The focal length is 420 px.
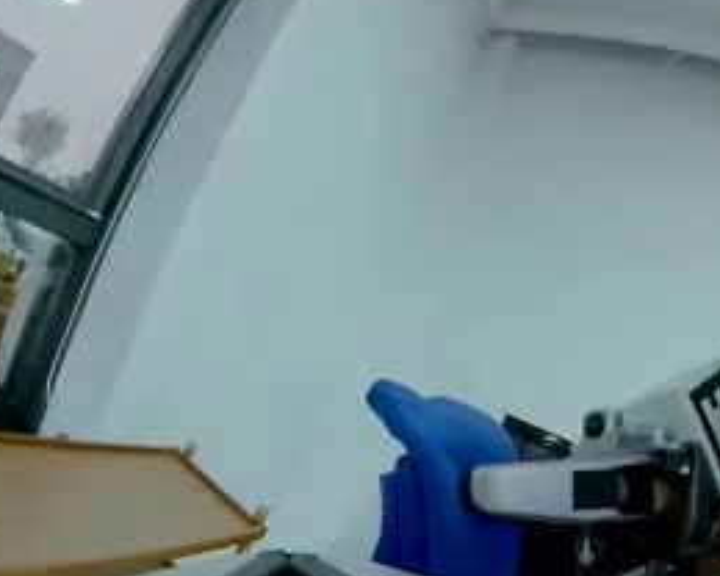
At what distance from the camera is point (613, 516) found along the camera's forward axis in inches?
7.39

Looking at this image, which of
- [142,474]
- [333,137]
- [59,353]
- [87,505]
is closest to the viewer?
[87,505]

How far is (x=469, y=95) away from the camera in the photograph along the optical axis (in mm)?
1807

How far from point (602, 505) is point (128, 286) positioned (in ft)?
2.789

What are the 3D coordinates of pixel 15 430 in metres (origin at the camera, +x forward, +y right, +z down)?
(0.647, -0.712, 0.283)

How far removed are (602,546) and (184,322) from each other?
795 millimetres

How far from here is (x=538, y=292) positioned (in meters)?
1.460

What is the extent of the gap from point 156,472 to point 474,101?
6.022 ft

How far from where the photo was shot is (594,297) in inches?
54.79

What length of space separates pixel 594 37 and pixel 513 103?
0.476m

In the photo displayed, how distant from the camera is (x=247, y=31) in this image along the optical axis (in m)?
0.905

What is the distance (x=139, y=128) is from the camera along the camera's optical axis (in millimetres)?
888

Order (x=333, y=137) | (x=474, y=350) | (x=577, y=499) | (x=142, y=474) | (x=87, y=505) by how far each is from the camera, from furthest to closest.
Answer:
1. (x=474, y=350)
2. (x=333, y=137)
3. (x=142, y=474)
4. (x=87, y=505)
5. (x=577, y=499)

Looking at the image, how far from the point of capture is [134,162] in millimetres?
883

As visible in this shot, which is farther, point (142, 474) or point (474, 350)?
point (474, 350)

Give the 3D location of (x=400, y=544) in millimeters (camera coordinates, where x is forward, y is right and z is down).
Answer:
(207, 27, 140)

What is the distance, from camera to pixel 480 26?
5.886 ft

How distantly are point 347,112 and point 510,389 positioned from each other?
1009 mm

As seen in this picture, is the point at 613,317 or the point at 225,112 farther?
the point at 613,317

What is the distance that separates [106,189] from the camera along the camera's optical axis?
85.5 centimetres

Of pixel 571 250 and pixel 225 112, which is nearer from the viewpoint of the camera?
pixel 225 112

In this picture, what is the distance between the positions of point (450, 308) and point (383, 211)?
43.2cm

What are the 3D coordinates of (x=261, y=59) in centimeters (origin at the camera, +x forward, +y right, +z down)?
(84.1, -19.2, -49.6)
